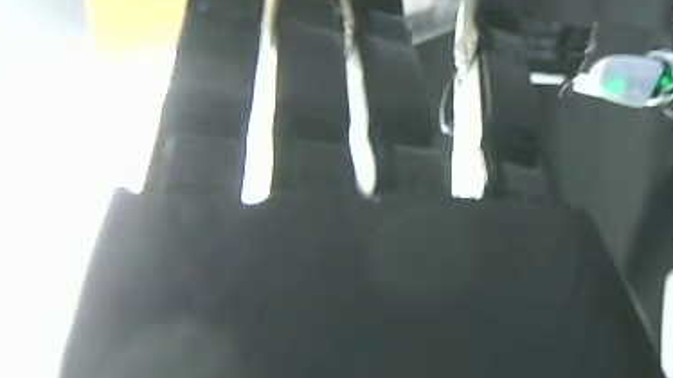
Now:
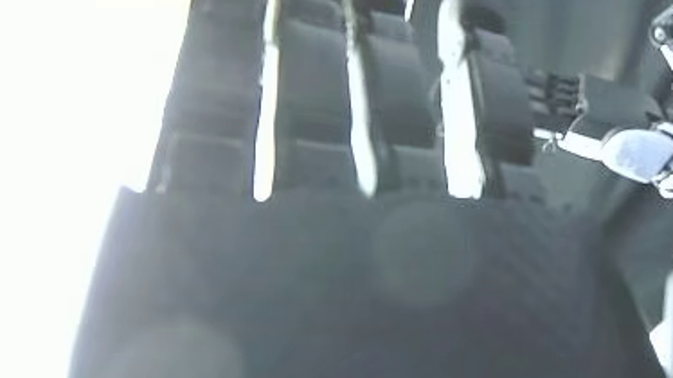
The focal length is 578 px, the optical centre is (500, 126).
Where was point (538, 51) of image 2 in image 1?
[584, 9]
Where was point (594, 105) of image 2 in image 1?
[603, 43]
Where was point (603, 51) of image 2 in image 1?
out of view
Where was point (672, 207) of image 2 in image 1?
out of view
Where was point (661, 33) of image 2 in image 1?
out of view
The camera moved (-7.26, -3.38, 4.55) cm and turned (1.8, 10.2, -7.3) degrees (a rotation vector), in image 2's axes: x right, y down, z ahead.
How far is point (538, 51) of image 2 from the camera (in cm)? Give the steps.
In image 1: (584, 9)
Lens distortion: small
Corrected for the turn = (584, 9) rotated by (-1.8, -10.2, 7.3) degrees = (493, 34)
Parallax in x = 493 - 538 = -45 px
Pixels from centre = 493 - 500 = -7 px
Depth = (focal length · move right - pixels from centre · move ahead) / parallax = (578 · (-7.26) - (-7) · 4.55) / (-45) = (-4196.28 - (-31.85)) / (-45) = -4164.43 / (-45) = 92.5 cm
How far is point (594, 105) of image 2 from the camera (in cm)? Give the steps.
In image 1: (603, 43)
Lens distortion: small
Corrected for the turn = (603, 43) rotated by (-1.8, -10.2, 7.3) degrees = (507, 70)
Parallax in x = 507 - 594 = -87 px
Pixels from centre = 507 - 500 = 7 px
Depth = (focal length · move right - pixels from centre · move ahead) / parallax = (578 · (-7.26) - 7 · 4.55) / (-87) = (-4196.28 - 31.85) / (-87) = -4228.13 / (-87) = 48.6 cm
